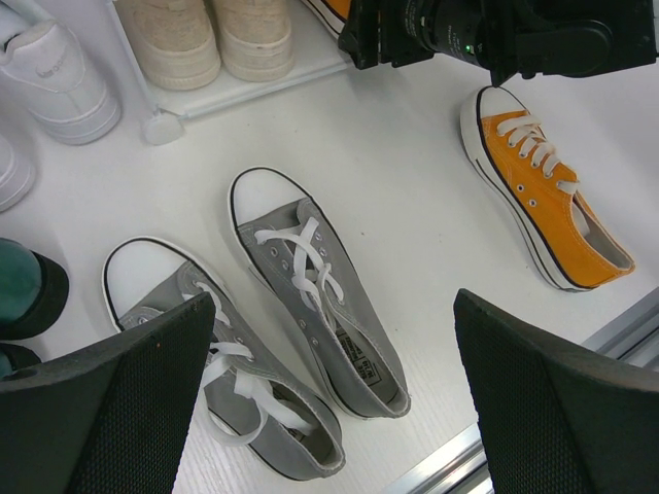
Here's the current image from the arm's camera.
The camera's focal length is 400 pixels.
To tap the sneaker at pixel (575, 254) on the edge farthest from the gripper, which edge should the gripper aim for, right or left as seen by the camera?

Right

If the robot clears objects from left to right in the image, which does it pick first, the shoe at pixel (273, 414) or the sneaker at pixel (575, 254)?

The shoe

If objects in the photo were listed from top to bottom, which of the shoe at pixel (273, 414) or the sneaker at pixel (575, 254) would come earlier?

The sneaker

